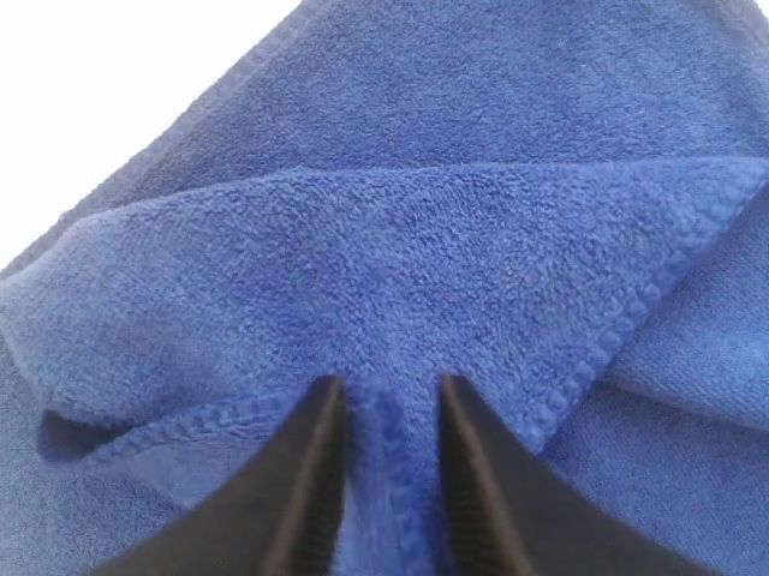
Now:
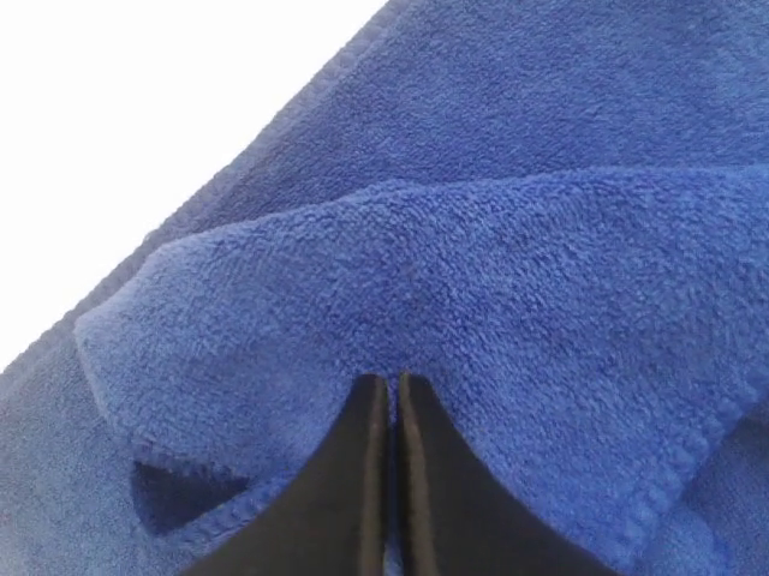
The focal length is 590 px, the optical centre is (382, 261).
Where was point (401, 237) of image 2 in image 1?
[304, 213]
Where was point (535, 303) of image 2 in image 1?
[421, 277]
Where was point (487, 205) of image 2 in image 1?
[381, 189]
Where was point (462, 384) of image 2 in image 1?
[355, 346]
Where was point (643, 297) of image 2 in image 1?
[511, 271]
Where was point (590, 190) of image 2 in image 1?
[470, 182]
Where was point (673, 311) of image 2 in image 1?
[535, 282]
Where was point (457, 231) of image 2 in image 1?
[354, 210]
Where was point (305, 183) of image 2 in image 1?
[219, 168]
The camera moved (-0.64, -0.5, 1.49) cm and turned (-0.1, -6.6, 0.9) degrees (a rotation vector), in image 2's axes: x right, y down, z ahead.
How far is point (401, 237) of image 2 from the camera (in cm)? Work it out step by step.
In image 1: (304, 213)
Lens distortion: small
Corrected for the turn = (304, 213) rotated by (0.1, 6.6, -0.9) degrees = (372, 213)
Shift in x = 372 - 401 = -29 px
Pixels from centre = 372 - 382 = -10 px
Depth = (focal length * move right - pixels from centre * move ahead) / shift = (590 * (-0.64) - (-10) * 1.49) / (-29) = (-377.6 - (-14.9)) / (-29) = -362.7 / (-29) = 12.5 cm
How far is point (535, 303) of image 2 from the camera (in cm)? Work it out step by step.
In image 1: (421, 277)
Lens distortion: small
Corrected for the turn = (421, 277) rotated by (0.1, 6.6, -0.9) degrees = (490, 275)
Shift in x = 490 - 535 = -45 px
Pixels from centre = 490 - 382 = 108 px
Depth = (focal length * move right - pixels from centre * move ahead) / shift = (590 * (-0.64) - 108 * 1.49) / (-45) = (-377.6 - 160.92) / (-45) = -538.52 / (-45) = 12.0 cm
